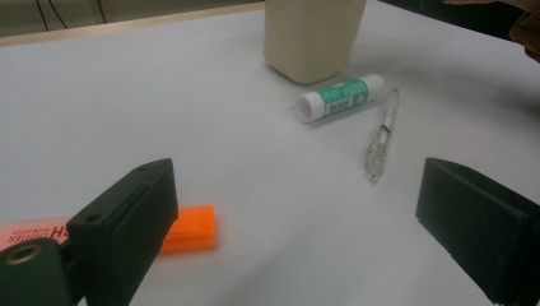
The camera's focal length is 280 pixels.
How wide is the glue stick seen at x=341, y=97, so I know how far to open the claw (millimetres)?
24 millimeters

